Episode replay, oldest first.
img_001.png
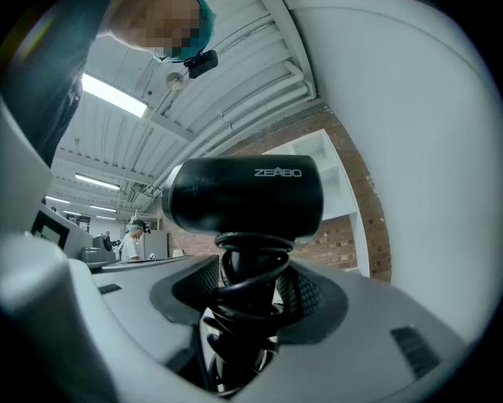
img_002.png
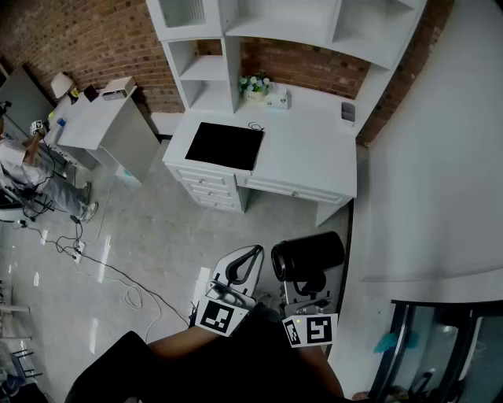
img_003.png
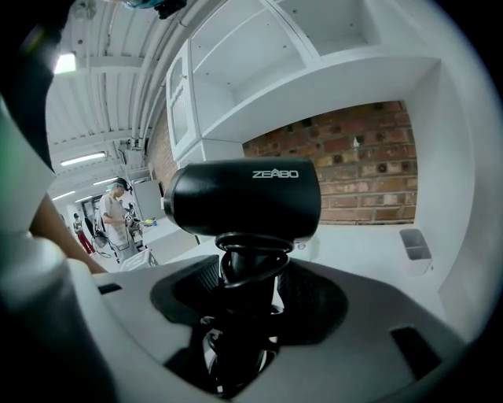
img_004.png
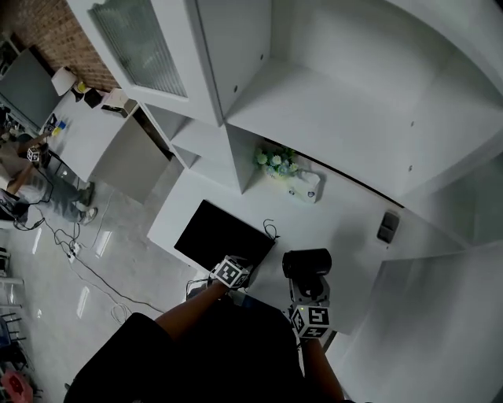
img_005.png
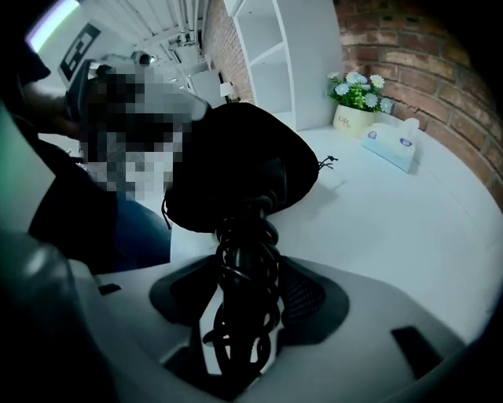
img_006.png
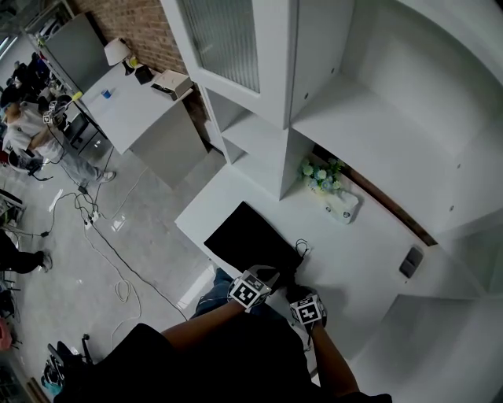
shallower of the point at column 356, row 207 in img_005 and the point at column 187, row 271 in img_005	The point at column 187, row 271 in img_005.
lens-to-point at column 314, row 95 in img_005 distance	0.3 meters.
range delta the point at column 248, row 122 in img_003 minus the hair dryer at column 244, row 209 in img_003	0.3 meters.
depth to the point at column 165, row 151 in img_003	1.6 meters.
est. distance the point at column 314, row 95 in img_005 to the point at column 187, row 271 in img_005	0.5 meters.
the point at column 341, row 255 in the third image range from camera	0.3 meters.
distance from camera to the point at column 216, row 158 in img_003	0.4 meters.
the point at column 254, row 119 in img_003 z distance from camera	0.3 meters.
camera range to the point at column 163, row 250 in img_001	2.1 meters.
